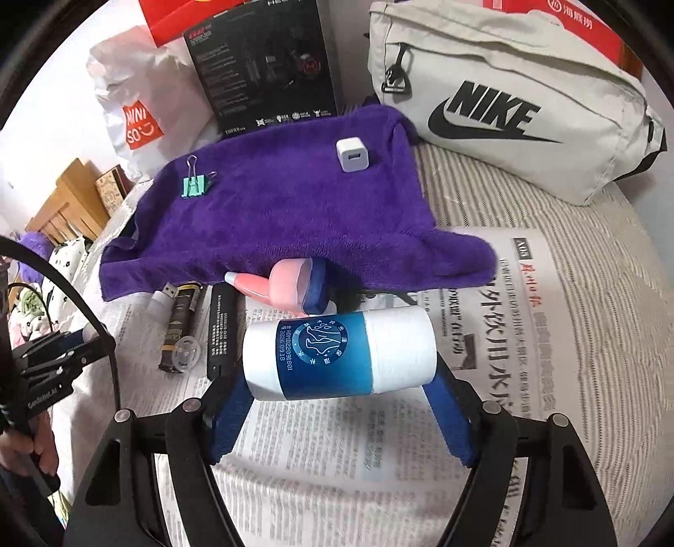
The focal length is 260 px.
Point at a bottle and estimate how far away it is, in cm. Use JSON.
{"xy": [368, 352], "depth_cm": 9.3}
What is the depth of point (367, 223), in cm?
20.3
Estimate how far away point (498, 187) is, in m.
0.218
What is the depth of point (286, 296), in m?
0.149
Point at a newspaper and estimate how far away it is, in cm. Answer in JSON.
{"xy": [352, 470], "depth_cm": 11.4}
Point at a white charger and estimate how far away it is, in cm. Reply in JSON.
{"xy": [352, 152], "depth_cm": 22.8}
